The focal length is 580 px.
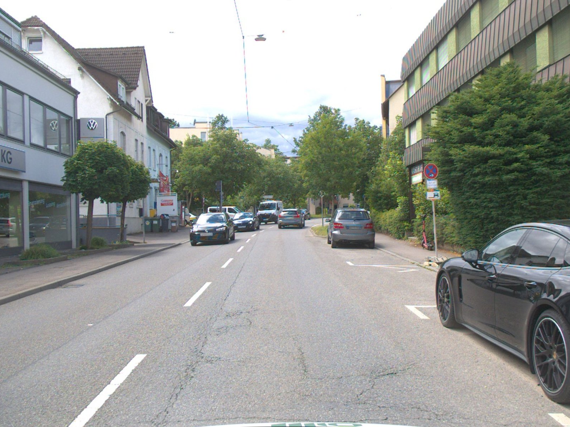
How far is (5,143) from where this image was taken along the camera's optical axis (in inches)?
831

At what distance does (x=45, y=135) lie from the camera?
24.7 metres

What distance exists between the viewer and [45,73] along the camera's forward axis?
24627 mm

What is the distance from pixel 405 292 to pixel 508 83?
8268mm

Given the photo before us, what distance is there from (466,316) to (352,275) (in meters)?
5.83

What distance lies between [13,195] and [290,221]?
2111 cm

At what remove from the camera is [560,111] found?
46.8 ft

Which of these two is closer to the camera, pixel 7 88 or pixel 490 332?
pixel 490 332

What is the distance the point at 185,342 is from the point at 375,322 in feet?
8.34

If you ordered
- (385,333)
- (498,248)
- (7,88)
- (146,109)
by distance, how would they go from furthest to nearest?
(146,109), (7,88), (385,333), (498,248)

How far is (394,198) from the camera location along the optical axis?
33322mm

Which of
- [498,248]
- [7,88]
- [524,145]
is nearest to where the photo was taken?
[498,248]

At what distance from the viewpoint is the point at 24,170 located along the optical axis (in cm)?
2209

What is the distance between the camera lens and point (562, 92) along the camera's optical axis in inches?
594

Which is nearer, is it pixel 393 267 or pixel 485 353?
pixel 485 353

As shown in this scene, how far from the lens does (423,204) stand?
23.0m

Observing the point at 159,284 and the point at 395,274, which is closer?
the point at 159,284

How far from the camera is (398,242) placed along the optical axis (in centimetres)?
2438

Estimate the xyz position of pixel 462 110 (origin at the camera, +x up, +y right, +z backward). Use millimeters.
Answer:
(2767, 4988, -16097)

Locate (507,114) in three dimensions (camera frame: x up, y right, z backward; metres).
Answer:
(2.42, 5.67, -14.63)

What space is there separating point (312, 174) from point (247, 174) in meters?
23.2

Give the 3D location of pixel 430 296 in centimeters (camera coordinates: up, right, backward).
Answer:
(-136, 248, -981)

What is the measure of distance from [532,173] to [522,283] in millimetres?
10227
